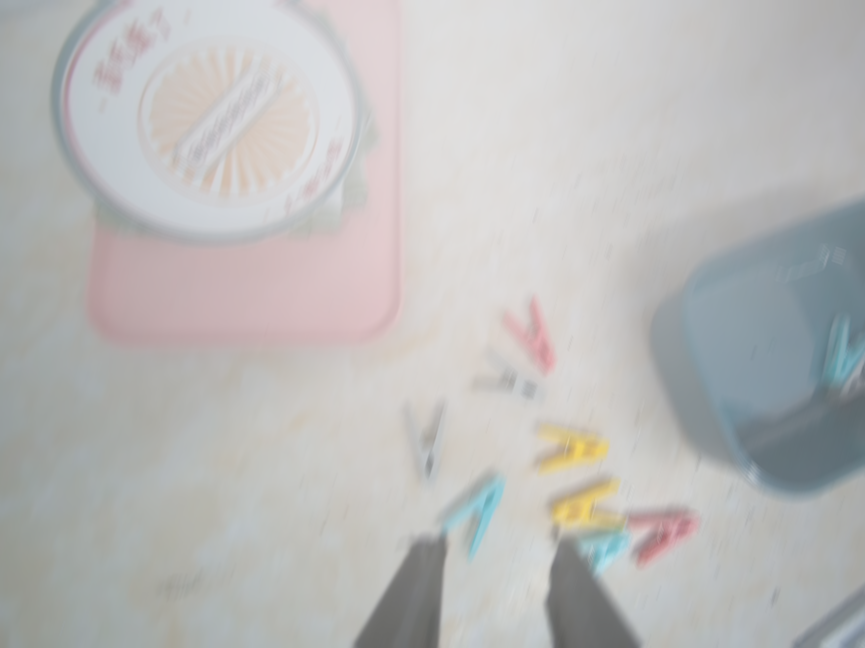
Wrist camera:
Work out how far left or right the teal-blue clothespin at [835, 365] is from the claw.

right 30.1 centimeters

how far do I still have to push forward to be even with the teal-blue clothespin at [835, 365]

about 20.5 centimeters

